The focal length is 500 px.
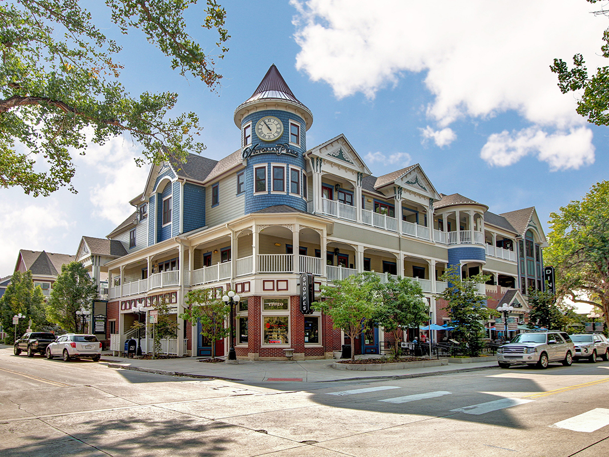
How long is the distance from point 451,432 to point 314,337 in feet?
59.3

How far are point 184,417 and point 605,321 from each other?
148ft

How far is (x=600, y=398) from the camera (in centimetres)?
1139

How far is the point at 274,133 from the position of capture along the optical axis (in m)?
27.4

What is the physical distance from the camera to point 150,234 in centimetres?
3468

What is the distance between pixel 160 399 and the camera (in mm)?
12162

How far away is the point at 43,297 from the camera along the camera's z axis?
52075mm

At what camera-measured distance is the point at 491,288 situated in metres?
40.1

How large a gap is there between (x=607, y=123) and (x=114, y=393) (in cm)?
1465

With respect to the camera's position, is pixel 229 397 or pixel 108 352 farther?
pixel 108 352

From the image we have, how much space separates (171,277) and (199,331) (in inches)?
156

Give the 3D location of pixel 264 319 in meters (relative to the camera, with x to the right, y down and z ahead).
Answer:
(-2.01, 4.57, 24.91)

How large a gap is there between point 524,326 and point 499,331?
240 inches

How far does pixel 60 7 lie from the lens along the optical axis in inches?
545

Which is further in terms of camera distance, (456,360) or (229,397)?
(456,360)

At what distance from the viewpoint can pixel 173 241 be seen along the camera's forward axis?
30229mm

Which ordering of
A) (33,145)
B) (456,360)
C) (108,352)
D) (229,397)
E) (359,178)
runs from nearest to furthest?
1. (229,397)
2. (33,145)
3. (456,360)
4. (359,178)
5. (108,352)

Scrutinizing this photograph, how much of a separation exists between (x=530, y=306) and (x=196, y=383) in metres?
27.5

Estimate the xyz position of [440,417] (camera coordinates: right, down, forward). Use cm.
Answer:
(254, 351, 923)

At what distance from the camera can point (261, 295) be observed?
24.5m

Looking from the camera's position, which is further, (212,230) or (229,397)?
(212,230)

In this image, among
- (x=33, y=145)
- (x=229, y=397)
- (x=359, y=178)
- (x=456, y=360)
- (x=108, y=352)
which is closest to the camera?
(x=229, y=397)

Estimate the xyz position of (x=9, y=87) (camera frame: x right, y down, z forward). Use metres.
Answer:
(-8.24, -3.93, 13.84)
